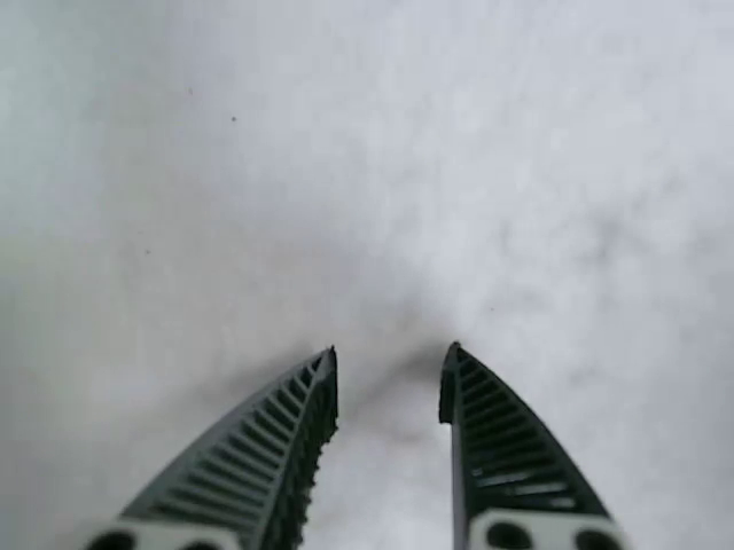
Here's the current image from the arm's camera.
**Question:** What's the camera's distance to the surface at (123, 83), in cm? Leave out the unit.
**Answer:** 13.2

**Question:** What's the 3D distance the surface at (701, 311) to the surface at (132, 45), in cm? Leave out the unit.
**Answer:** 15.4

**Question:** From the camera, how far is the surface at (61, 268), in cm? Leave out the unit.
**Answer:** 13.5

**Question:** What's the z-distance of the surface at (701, 311) from the camera, in cm? Leave out the unit.
**Answer:** 12.3

**Question:** Range to the surface at (56, 516), in cm? Leave out the unit.
**Answer:** 13.8

**Question:** So how far away from us is the surface at (111, 342) in this picture, in cm? Leave out the unit.
**Answer:** 13.4

**Question:** Distance of the surface at (143, 270) from the lens, in cm? Leave out the unit.
**Answer:** 13.3

